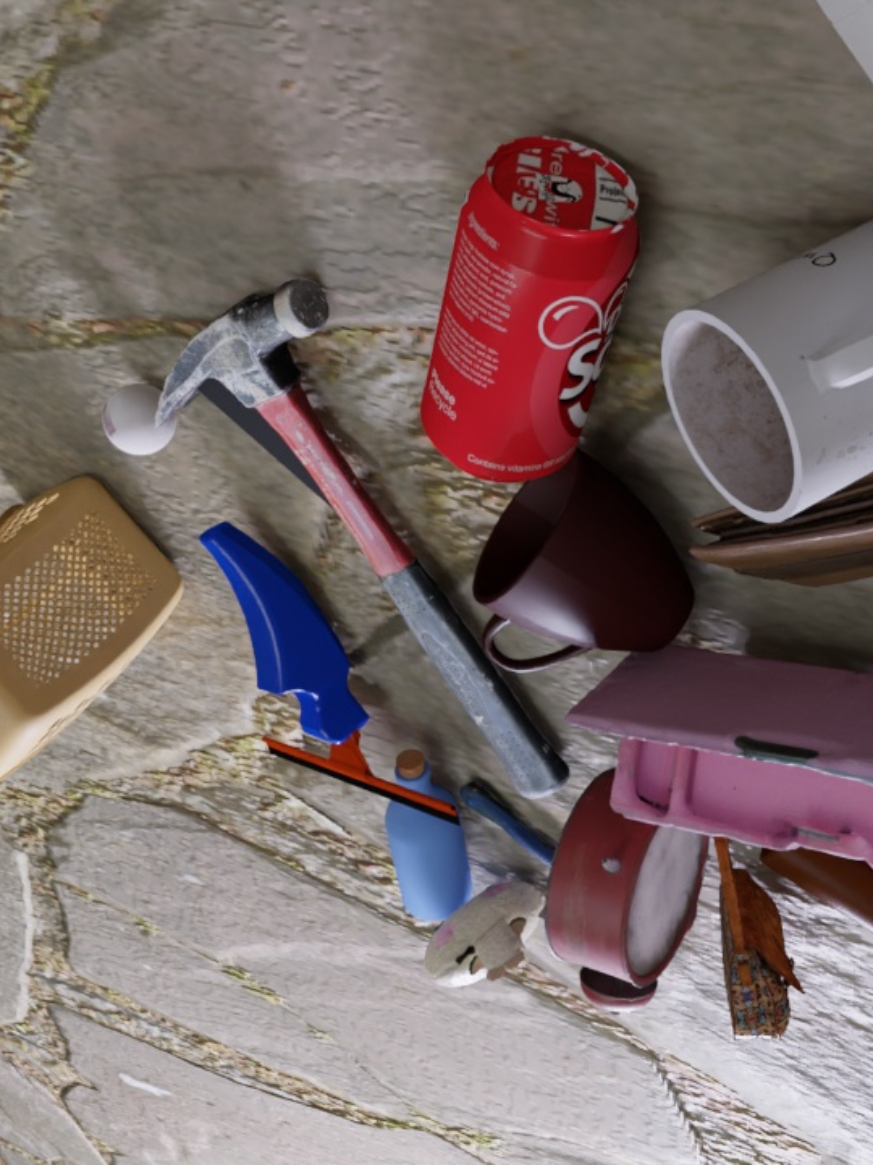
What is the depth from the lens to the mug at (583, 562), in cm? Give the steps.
Edges: (473, 588), (693, 588)
Real size across the view ~ 10.6 cm
Apparent size = 693 - 473 = 220 px
Focal length ~ 1480 px
Depth = focal length * real size / apparent size = 1480 * 10.6 / 220 = 71.3 cm
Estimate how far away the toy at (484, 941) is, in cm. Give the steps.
Edges: (431, 977), (543, 893)
Real size across the view ~ 9.0 cm
Apparent size = sqrt((543 - 431)**2 + (977 - 893)**2) = 140 px
Depth = focal length * real size / apparent size = 1480 * 9.0 / 140 = 95.1 cm
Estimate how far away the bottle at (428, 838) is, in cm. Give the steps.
Edges: (406, 749), (439, 923)
Real size across the view ~ 11.3 cm
Apparent size = sqrt((439 - 406)**2 + (923 - 749)**2) = 177 px
Depth = focal length * real size / apparent size = 1480 * 11.3 / 177 = 94.5 cm
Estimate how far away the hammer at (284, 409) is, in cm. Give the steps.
Edges: (280, 284), (541, 796)
Real size across the view ~ 31.9 cm
Apparent size = sqrt((541 - 280)**2 + (796 - 284)**2) = 575 px
Depth = focal length * real size / apparent size = 1480 * 31.9 / 575 = 82.1 cm
